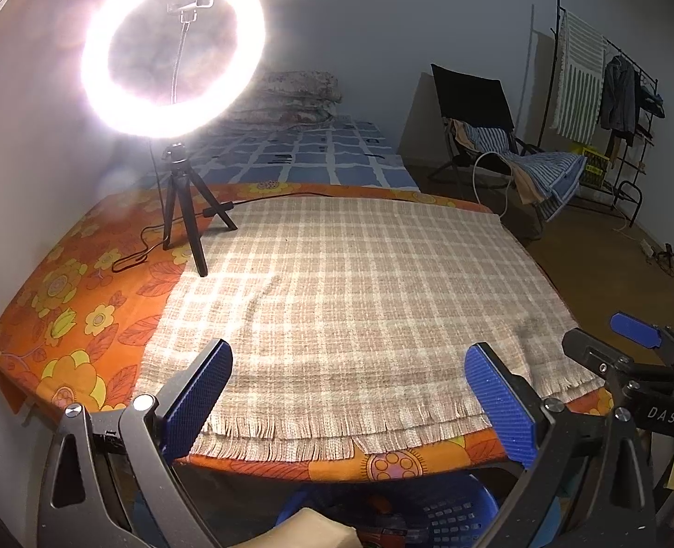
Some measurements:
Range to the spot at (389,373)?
307 mm

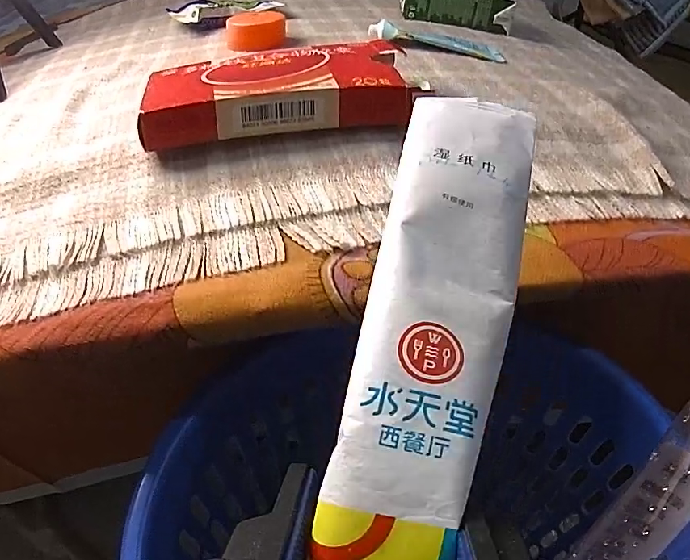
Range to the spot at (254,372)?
217 mm

